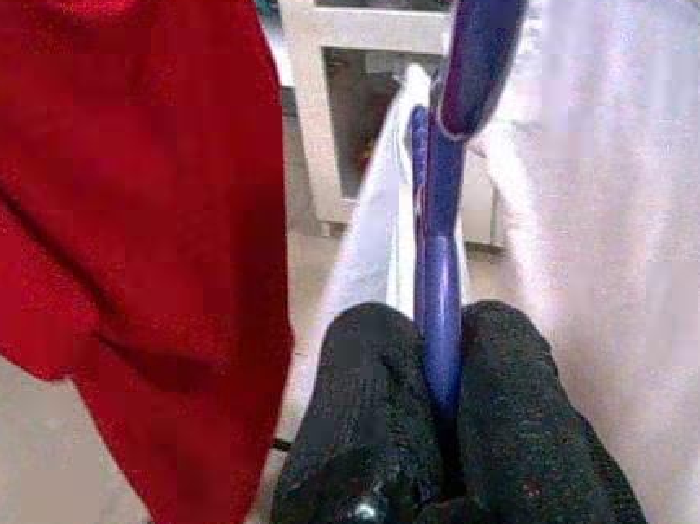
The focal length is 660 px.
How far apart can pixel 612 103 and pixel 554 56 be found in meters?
0.057

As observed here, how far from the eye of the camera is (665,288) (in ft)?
1.276

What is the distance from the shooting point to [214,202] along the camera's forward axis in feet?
1.782

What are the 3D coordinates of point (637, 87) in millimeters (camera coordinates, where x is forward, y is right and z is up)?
(372, 166, 101)

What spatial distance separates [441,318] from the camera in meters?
0.083

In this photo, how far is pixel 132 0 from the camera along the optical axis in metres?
0.432

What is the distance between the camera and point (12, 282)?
1.311 feet

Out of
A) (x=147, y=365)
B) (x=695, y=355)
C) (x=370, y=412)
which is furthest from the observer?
(x=147, y=365)

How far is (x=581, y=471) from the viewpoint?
6.1cm

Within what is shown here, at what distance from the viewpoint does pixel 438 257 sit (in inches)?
3.39

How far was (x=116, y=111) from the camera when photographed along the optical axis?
44.9cm

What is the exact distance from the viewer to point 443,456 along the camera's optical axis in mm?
73

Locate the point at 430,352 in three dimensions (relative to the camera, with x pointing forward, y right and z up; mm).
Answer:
(81, 10, -11)

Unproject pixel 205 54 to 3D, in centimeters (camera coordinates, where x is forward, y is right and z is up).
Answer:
(50.2, -10.8, 15.5)

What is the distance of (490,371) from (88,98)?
0.417m

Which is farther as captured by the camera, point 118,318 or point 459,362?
point 118,318

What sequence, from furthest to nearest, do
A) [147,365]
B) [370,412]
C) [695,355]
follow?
[147,365]
[695,355]
[370,412]

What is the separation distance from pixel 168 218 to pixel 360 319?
1.439 feet

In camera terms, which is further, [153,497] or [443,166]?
[153,497]

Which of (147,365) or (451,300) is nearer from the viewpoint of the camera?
(451,300)

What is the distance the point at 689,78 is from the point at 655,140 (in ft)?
0.131

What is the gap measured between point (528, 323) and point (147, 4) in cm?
42.5

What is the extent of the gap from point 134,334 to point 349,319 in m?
0.437
